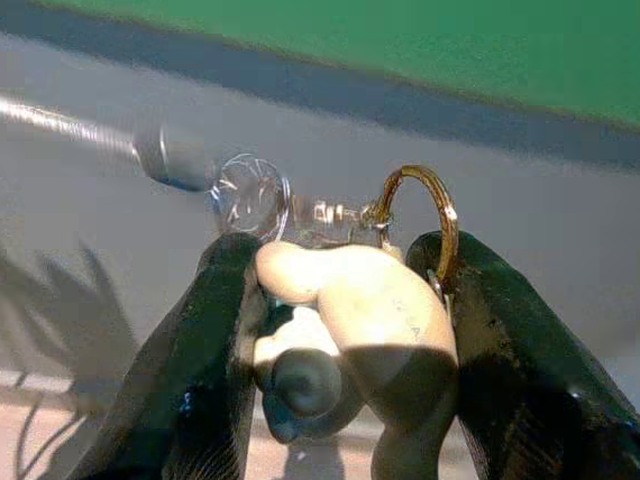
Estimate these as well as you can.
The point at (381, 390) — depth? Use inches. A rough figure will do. Roughly 3in.
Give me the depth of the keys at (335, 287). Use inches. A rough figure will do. 3in from the camera.
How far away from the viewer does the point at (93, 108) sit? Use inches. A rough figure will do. Approximately 8in.
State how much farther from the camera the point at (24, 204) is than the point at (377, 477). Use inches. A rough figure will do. By about 8in.
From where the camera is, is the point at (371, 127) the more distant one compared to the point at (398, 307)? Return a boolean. True
